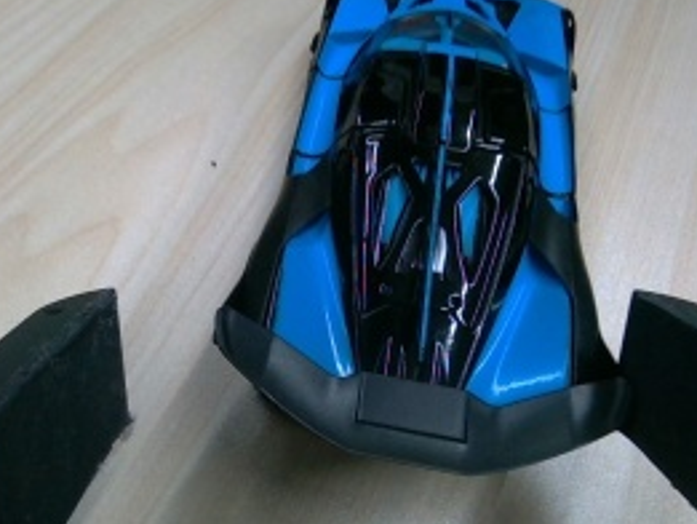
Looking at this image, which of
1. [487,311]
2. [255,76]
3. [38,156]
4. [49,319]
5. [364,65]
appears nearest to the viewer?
[49,319]

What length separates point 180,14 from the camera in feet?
0.613

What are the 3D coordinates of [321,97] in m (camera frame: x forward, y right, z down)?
(0.128, -0.006, -0.036)

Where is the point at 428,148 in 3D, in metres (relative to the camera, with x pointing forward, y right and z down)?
(0.112, 0.015, -0.022)

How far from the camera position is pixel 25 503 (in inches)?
2.49

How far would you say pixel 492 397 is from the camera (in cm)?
9.5

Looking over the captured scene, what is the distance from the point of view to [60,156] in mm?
153

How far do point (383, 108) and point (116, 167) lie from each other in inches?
3.24

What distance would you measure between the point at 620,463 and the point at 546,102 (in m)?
0.074

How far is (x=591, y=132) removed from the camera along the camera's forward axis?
169 mm

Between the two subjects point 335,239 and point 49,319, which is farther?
point 335,239

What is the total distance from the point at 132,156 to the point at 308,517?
4.05 inches

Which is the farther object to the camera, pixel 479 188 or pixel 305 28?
pixel 305 28

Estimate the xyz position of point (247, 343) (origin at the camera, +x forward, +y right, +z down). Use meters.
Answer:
(0.084, -0.015, 0.012)

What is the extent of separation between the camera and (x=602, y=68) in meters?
0.183

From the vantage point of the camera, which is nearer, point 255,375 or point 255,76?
point 255,375

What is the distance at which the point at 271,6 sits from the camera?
19.1 centimetres

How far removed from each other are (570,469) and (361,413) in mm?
54

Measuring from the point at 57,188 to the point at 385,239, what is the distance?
9.4 centimetres

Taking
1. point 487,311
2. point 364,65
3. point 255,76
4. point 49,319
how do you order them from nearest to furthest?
point 49,319 → point 487,311 → point 364,65 → point 255,76

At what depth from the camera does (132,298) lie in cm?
13.3

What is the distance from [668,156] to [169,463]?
0.152 metres

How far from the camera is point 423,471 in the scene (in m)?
0.116
